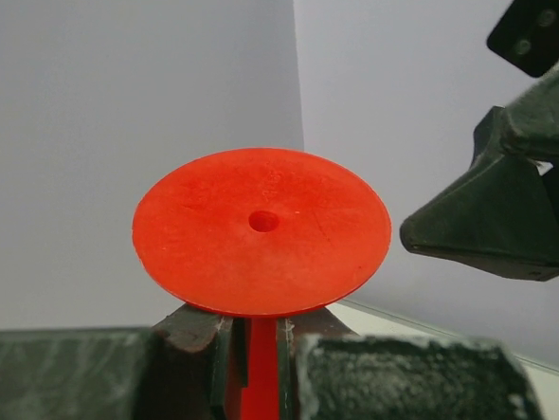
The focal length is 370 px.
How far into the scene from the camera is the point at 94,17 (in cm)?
48.3

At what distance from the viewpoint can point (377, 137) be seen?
76.9 centimetres

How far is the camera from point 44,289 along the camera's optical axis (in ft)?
1.59

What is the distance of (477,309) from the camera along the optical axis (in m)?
0.75

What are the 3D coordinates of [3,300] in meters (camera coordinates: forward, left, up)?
(0.450, 0.340, -0.111)

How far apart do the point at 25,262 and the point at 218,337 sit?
1.644 ft

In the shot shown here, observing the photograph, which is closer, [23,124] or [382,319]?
[23,124]

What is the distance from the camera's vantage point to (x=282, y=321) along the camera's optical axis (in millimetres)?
82

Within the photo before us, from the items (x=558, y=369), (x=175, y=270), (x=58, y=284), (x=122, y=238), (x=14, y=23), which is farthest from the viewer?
(x=558, y=369)

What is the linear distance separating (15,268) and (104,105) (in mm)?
240

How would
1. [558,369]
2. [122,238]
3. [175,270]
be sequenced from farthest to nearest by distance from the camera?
[558,369]
[122,238]
[175,270]

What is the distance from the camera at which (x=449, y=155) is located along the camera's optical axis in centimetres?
69.7

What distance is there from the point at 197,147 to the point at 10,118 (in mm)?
274

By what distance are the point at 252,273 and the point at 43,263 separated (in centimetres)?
49.3

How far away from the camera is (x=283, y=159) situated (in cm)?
13.0

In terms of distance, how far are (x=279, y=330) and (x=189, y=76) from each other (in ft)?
1.98

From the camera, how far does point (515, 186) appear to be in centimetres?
17.3

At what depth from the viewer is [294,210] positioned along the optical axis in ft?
0.37

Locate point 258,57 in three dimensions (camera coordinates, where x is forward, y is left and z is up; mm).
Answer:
(722, 41, 294)

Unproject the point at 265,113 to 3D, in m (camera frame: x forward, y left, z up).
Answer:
(0.764, 0.028, 0.197)

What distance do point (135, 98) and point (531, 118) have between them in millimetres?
544

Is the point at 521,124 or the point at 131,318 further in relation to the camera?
the point at 131,318

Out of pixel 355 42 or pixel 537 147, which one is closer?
pixel 537 147
